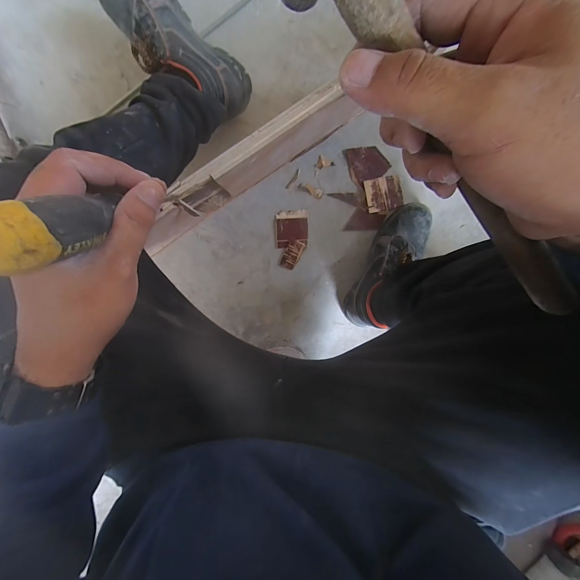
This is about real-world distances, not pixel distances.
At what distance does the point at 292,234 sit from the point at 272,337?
245mm

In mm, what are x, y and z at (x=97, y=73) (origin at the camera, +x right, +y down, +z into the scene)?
(-407, -458, 577)

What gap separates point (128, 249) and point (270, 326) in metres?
0.493

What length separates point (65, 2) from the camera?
55.1 centimetres

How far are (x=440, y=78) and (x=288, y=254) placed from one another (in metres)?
0.524

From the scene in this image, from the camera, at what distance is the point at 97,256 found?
0.545ft

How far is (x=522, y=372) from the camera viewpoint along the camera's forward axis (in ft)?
0.680

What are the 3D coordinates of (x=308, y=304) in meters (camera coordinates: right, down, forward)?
(0.043, 0.034, 0.646)

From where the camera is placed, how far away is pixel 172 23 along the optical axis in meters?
0.469

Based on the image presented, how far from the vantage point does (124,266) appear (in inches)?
6.86

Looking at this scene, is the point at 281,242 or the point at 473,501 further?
the point at 281,242

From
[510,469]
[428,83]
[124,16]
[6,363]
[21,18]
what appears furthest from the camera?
[21,18]

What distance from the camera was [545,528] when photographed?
2.321 feet

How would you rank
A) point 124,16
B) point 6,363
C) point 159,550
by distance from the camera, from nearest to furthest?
point 6,363 → point 159,550 → point 124,16

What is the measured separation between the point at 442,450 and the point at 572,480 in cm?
8.6

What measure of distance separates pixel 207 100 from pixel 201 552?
0.581m

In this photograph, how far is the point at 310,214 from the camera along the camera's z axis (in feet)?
2.020

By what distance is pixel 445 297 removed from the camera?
28.8 cm

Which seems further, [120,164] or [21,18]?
[21,18]

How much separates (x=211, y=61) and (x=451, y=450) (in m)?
0.645

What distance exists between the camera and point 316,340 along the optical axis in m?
0.666

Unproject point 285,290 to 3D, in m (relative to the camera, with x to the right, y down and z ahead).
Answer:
(-0.011, 0.002, 0.641)

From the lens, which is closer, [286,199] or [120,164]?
[120,164]
